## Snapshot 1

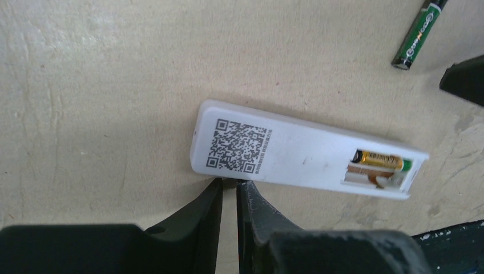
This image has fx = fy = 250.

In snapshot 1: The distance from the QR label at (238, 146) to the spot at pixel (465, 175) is 20.9 centimetres.
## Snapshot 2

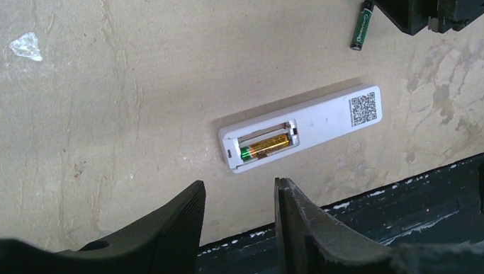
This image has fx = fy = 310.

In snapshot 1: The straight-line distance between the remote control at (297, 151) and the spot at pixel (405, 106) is 9.1 centimetres.
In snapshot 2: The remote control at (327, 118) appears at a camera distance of 25.3 centimetres.
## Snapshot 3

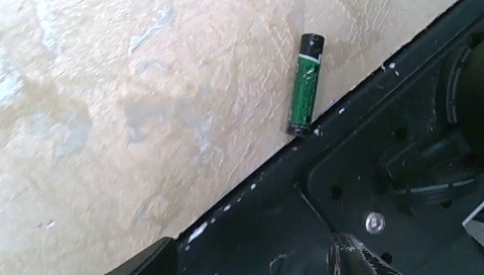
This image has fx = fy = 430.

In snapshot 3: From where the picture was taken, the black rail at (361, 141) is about 18.5 centimetres away.
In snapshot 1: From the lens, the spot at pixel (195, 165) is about 12.3 centimetres away.
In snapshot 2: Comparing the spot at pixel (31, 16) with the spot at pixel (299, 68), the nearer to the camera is the spot at pixel (31, 16).
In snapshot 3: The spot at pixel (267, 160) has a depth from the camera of 18.9 centimetres.
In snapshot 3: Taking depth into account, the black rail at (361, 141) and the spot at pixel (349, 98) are 2.1 centimetres apart.
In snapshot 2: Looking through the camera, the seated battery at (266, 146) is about 24.5 centimetres away.
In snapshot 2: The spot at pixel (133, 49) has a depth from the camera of 21.7 centimetres.
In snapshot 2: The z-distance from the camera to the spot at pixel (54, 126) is 21.3 centimetres.
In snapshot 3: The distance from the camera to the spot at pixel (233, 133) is 18.4 centimetres.
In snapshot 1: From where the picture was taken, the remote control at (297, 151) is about 13.1 centimetres away.
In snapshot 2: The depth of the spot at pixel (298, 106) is 25.4 centimetres.
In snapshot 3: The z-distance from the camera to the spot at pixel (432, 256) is 19.5 centimetres.
